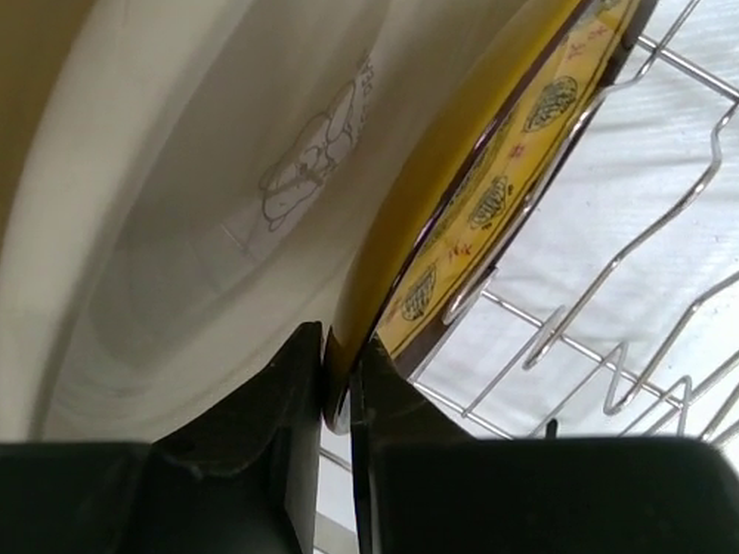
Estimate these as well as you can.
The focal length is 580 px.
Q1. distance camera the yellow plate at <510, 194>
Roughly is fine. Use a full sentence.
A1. The depth of the yellow plate at <510, 194> is 8 in.

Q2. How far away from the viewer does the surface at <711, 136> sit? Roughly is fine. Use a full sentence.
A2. Looking through the camera, the surface at <711, 136> is about 8 in away.

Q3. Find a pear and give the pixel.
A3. I can't find the pear in this picture.

